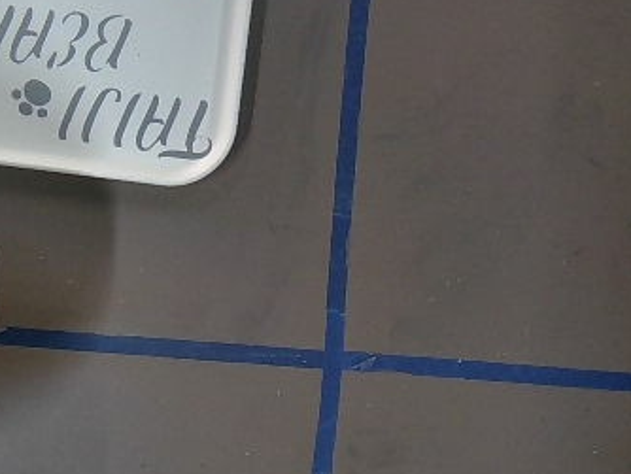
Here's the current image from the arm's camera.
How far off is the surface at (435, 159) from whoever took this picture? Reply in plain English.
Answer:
About 47.4 centimeters from the camera.
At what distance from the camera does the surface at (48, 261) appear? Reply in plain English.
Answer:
It's about 45.4 centimeters away.
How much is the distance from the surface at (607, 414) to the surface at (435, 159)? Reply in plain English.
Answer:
Roughly 16.3 centimeters in a straight line.
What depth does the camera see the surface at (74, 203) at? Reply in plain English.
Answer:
I'd say 45.7 centimeters.
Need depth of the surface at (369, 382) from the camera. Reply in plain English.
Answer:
About 46.6 centimeters from the camera.
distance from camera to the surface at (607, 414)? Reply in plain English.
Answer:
Around 47.6 centimeters.
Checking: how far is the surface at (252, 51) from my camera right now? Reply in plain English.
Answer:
Close to 46.8 centimeters.
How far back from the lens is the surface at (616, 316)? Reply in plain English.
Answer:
Its depth is about 47.8 centimeters.
